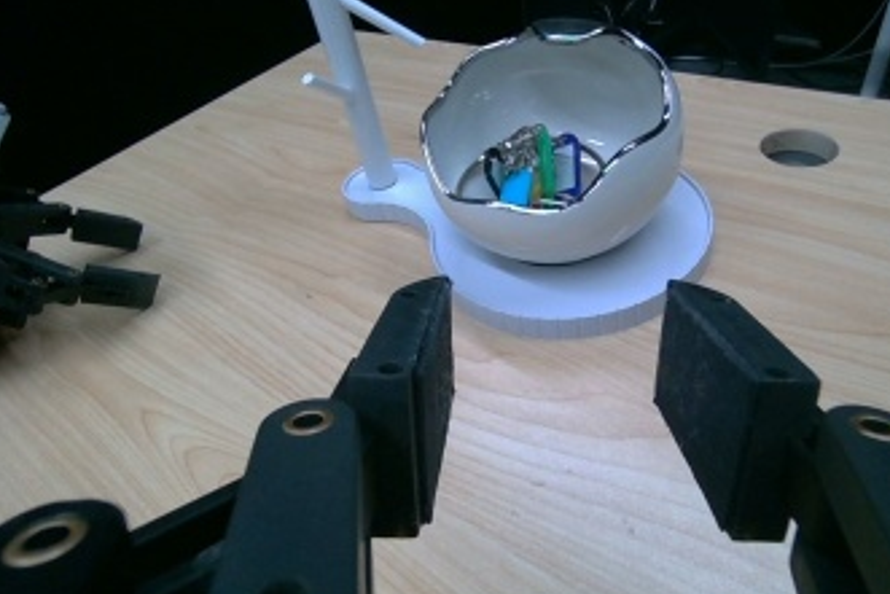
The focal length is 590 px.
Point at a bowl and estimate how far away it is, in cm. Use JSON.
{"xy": [568, 81], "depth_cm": 33.9}
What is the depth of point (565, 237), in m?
0.279
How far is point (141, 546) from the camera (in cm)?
6.1
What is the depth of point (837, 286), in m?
0.304
